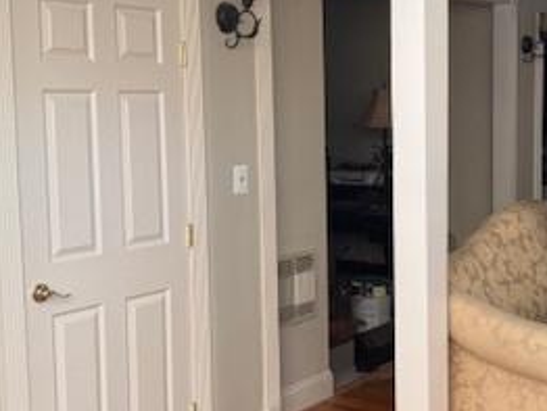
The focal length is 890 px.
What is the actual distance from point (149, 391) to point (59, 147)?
3.25 ft

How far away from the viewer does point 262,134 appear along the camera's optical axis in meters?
3.84

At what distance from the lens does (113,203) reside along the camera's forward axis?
10.8ft

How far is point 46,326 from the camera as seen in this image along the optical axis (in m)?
3.12

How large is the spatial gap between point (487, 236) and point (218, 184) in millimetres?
1124

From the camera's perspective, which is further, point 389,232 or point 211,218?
point 389,232

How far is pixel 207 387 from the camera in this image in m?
3.67

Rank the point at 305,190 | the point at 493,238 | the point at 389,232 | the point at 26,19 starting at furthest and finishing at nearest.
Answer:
the point at 389,232 > the point at 305,190 > the point at 493,238 > the point at 26,19

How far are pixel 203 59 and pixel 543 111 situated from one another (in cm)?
327

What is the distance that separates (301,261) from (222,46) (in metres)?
1.20

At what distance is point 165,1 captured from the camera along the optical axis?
11.1 ft

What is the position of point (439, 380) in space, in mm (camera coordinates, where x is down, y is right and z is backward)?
(637, 601, -3183)

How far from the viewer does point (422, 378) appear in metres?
3.13

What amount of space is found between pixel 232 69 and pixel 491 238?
1.27m

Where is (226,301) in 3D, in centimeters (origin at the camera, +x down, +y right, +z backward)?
(40, -18, -377)

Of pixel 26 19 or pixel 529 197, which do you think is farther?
pixel 529 197

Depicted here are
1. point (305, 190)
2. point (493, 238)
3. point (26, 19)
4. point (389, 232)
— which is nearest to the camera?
point (26, 19)

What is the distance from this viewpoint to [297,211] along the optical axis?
4.26 m

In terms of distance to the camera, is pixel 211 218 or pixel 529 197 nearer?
pixel 211 218

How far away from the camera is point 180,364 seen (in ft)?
11.8

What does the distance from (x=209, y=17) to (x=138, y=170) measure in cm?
68

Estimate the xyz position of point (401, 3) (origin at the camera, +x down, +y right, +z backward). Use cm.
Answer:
(-69, 44, -299)

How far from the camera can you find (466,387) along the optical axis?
3.32m
